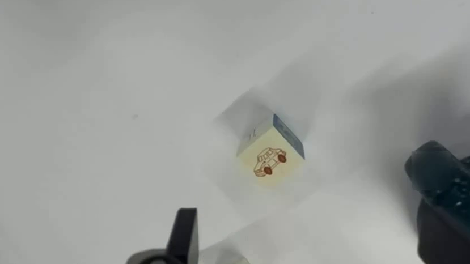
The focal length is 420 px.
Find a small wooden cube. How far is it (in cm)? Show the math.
Position in the image: (272, 148)
Edges: (248, 170), (293, 133)
Size in the image = sqrt((293 - 248)^2 + (170 - 133)^2) = 58 px
Physical size: about 3.7 cm
Distance = focal length * physical size / size in the image = 420 * 3.7 / 58 = 26.8 cm
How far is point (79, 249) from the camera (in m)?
0.334
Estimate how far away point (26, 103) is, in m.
0.287
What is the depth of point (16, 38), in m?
0.270
